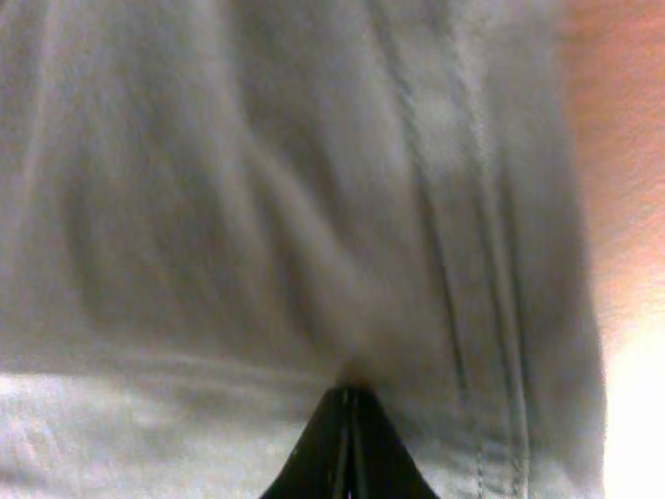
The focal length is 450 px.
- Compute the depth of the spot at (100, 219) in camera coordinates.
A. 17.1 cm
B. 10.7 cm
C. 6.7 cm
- B
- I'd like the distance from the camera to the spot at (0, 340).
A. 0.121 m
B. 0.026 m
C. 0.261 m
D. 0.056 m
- A
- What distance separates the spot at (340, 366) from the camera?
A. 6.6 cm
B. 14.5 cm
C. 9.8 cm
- C
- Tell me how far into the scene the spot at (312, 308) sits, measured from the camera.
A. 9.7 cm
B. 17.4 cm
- A
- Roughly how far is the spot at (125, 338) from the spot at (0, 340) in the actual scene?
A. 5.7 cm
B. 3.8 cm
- B
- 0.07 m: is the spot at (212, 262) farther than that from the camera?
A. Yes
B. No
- A
